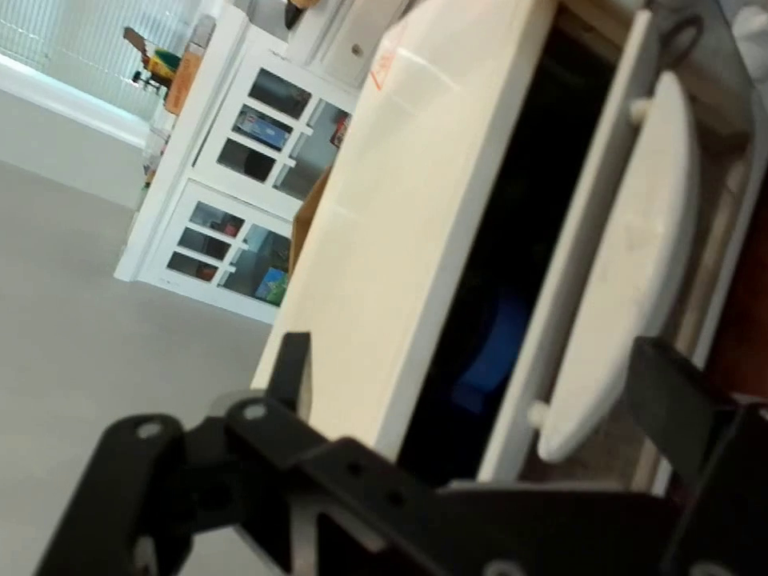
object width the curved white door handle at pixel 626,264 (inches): 1
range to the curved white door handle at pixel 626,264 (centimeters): 19
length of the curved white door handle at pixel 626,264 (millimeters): 121
